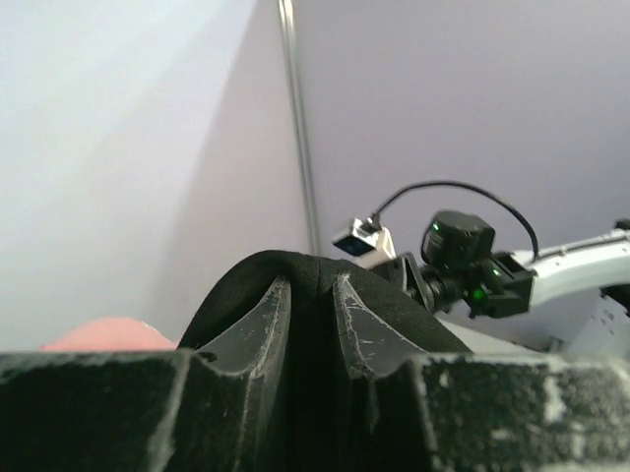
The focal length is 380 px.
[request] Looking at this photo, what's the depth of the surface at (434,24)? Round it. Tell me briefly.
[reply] Estimated at 0.80 meters.
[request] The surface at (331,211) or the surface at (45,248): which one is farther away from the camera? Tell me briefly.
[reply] Farther: the surface at (331,211)
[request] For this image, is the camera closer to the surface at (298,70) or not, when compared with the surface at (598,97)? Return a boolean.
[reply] False
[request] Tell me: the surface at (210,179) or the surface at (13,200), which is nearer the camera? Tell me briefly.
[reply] Going with the surface at (13,200).
